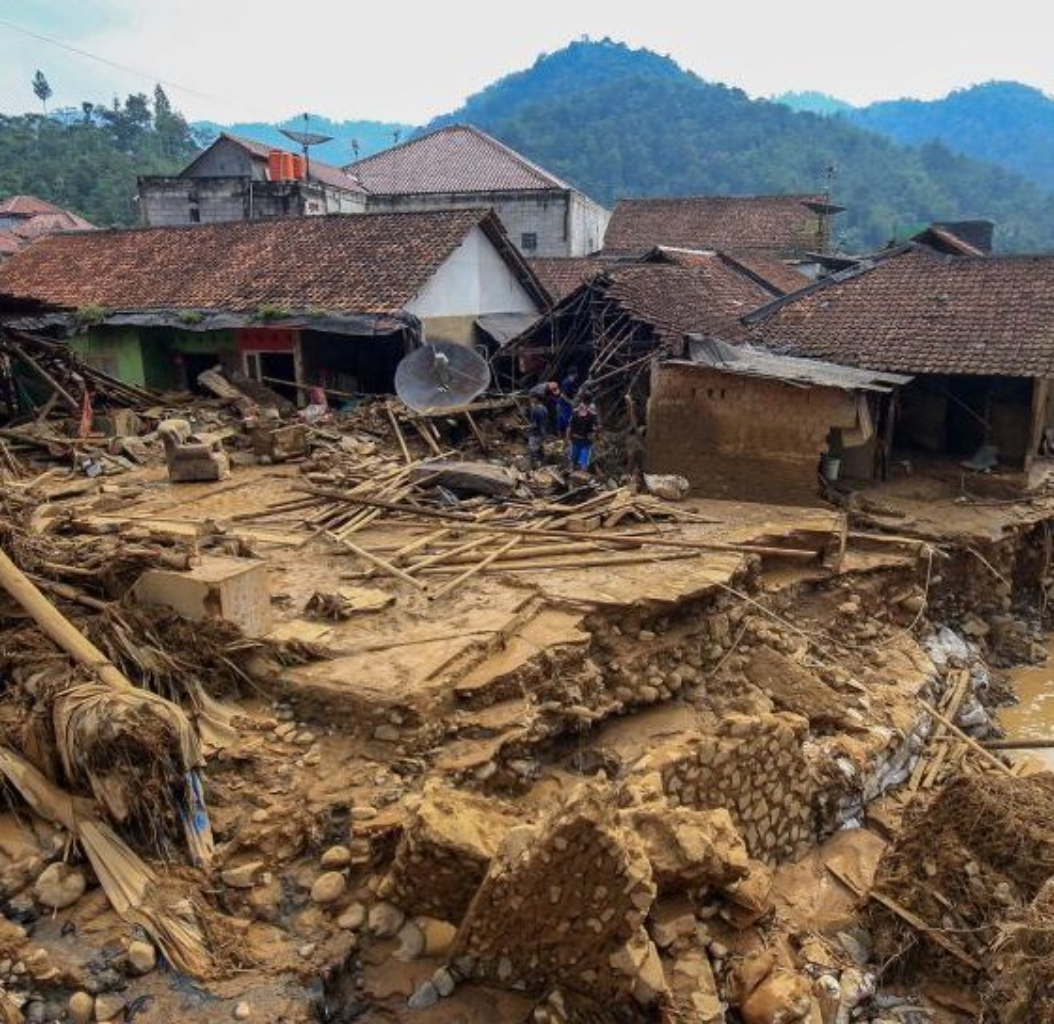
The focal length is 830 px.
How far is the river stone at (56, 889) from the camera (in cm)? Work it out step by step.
Edges: (33, 886), (86, 886)
Actual span ~ 29.6 cm
Span in pixels = 86 - 33 = 53 px
Depth = focal length * actual span / span in pixels = 830 * 29.6 / 53 = 463.5 cm
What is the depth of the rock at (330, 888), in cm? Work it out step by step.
Edges: (310, 888), (346, 888)
Actual span ~ 20.9 cm
Span in pixels = 346 - 310 = 36 px
Depth = focal length * actual span / span in pixels = 830 * 20.9 / 36 = 481.9 cm
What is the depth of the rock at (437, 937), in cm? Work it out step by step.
Edges: (418, 929), (457, 930)
Actual span ~ 22.0 cm
Span in pixels = sqrt((457 - 418)**2 + (930 - 929)**2) = 39 px
Depth = focal length * actual span / span in pixels = 830 * 22.0 / 39 = 468.2 cm
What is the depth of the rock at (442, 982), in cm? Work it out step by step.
Edges: (443, 966), (443, 998)
Actual span ~ 16.9 cm
Span in pixels = 998 - 966 = 32 px
Depth = focal length * actual span / span in pixels = 830 * 16.9 / 32 = 438.3 cm
